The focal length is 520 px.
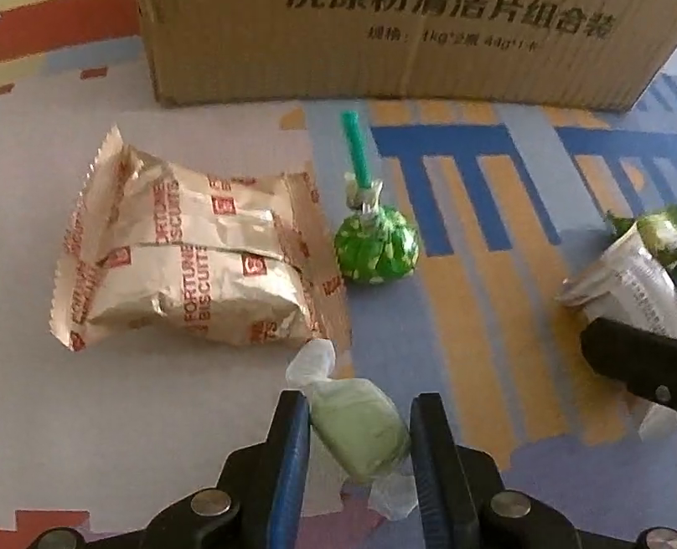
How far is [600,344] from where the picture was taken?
0.141m

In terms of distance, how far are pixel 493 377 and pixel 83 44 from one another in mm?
239

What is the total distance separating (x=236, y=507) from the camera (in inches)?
3.09

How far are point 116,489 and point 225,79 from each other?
149 mm

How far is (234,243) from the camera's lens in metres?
0.130

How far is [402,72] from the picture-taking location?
194mm

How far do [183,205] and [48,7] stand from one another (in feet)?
0.729

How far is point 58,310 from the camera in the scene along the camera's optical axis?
111mm

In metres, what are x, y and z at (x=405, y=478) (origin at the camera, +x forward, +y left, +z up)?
(0.114, -0.016, -0.048)

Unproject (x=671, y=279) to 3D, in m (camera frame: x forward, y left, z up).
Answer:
(0.149, -0.113, -0.001)

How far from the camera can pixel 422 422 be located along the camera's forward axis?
10.5 cm

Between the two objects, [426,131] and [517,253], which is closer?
[517,253]

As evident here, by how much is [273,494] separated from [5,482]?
0.321 ft

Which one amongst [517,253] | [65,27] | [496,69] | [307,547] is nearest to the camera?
[307,547]

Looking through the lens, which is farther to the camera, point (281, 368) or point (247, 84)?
point (247, 84)

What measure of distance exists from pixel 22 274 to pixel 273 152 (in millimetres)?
102

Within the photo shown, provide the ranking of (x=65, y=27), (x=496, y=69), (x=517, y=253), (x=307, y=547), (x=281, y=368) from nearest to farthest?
(x=307, y=547) → (x=281, y=368) → (x=517, y=253) → (x=496, y=69) → (x=65, y=27)

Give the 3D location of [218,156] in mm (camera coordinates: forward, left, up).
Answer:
(185, 45, 44)

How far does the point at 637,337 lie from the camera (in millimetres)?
128

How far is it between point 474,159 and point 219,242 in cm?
11.6

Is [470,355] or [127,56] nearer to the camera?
[470,355]

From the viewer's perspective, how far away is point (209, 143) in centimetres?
18.8

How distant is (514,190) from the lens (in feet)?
0.627
